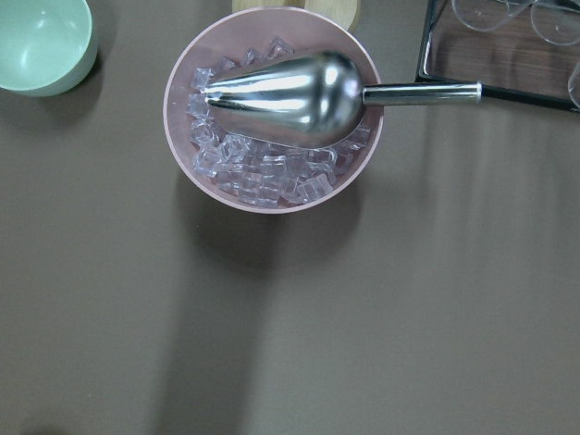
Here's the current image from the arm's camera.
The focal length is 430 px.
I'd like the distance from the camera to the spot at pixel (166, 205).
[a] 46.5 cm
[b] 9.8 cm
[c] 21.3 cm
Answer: a
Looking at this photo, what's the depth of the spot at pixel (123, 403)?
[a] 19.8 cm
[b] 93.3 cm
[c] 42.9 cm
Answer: c
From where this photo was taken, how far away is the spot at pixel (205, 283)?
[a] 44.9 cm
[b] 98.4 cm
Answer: a
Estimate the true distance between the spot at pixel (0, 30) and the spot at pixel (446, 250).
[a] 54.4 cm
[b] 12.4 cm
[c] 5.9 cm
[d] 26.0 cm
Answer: a
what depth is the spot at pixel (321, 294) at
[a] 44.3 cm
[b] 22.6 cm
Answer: a
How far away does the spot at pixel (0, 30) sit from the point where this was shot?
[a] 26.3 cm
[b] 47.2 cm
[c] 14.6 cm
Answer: b
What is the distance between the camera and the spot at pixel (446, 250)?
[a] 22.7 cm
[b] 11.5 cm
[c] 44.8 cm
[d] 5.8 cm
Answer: c
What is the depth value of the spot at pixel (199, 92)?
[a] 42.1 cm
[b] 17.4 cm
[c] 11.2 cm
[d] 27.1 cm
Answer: a
